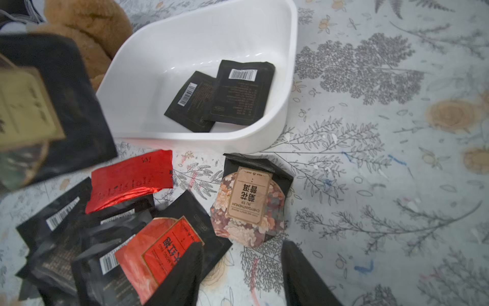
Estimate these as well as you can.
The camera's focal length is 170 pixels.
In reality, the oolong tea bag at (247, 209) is 6.8 centimeters wide.
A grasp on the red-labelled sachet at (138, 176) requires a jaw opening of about 4.8 centimeters.
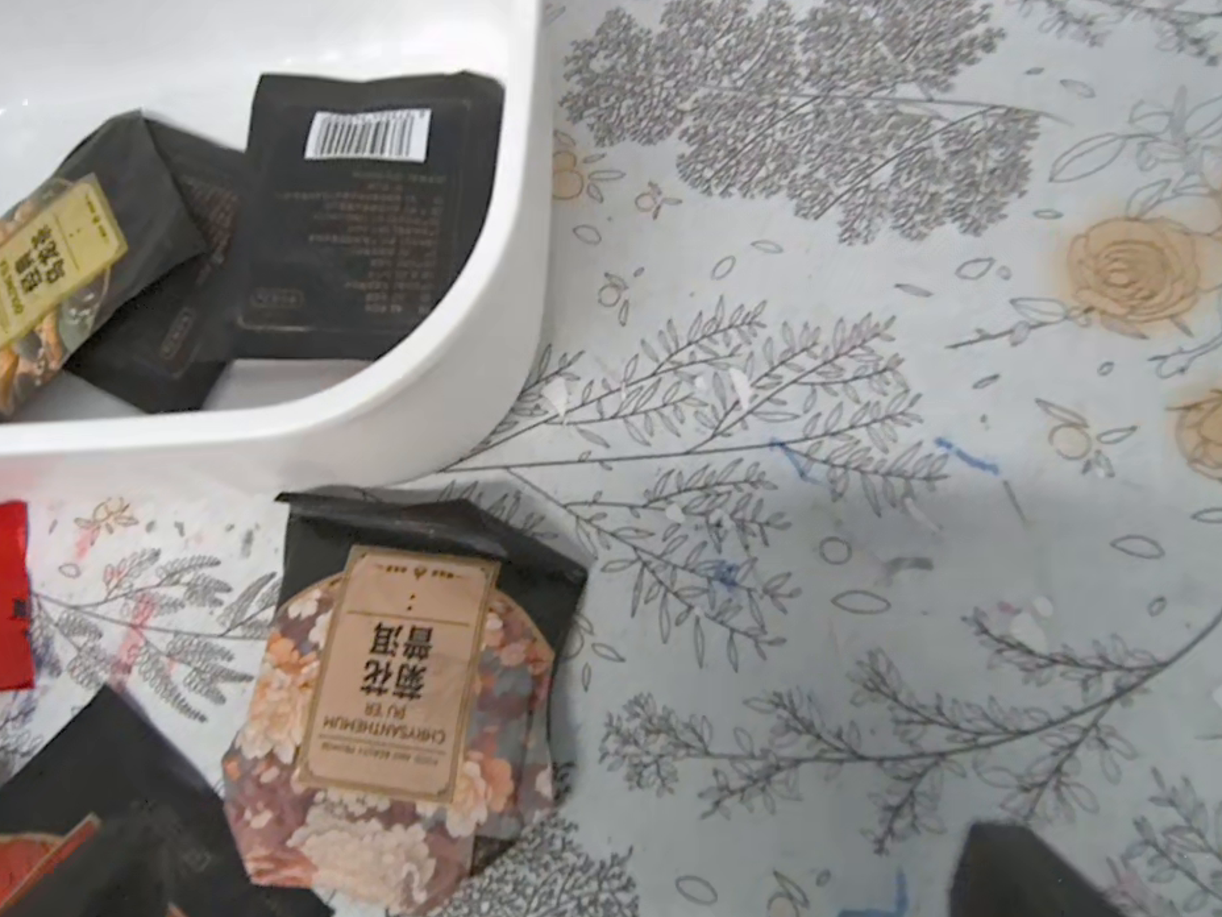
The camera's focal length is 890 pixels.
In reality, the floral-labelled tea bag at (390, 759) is 6.8 centimeters wide.
